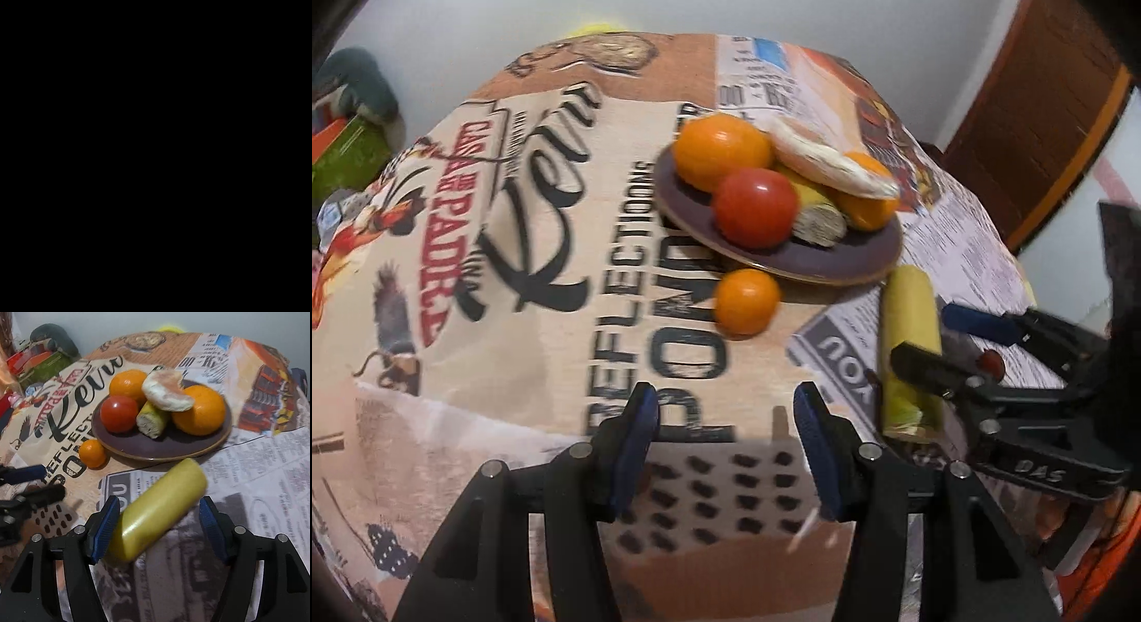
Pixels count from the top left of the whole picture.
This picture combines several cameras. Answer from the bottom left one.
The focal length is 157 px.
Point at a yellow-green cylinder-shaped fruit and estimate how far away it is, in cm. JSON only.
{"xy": [160, 511], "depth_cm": 11.3}
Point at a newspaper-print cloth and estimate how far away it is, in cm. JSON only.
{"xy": [277, 475], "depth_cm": 14.0}
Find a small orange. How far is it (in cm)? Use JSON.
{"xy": [92, 453], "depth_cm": 16.3}
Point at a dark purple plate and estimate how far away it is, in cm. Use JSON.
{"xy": [163, 448], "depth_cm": 17.2}
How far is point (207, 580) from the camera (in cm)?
10.0
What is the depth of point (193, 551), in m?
0.116
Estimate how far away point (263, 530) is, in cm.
11.5
